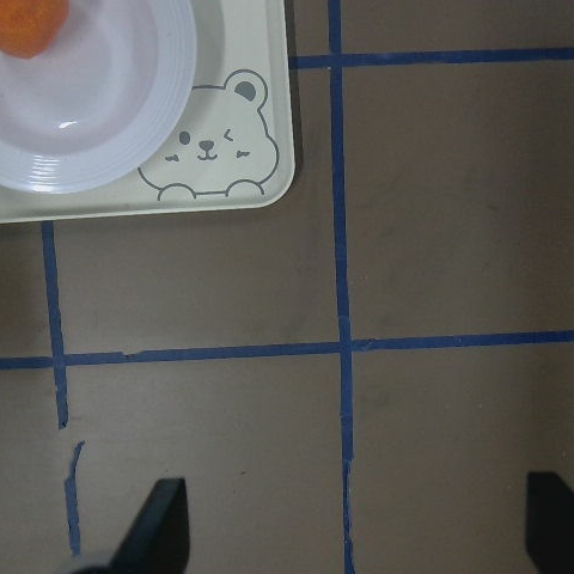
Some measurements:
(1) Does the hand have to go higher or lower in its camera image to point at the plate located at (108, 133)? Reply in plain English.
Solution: In my own camera frame, to point at the plate located at (108, 133) I have to go up.
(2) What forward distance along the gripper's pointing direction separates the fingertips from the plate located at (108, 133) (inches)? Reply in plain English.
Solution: The approach-axis offset between the TCP and the plate located at (108, 133) is 11.8 in.
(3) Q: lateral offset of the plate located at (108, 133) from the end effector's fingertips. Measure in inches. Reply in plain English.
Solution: Measured sideways from the fingers, the position of the plate located at (108, 133) is 7.0 in to the left.
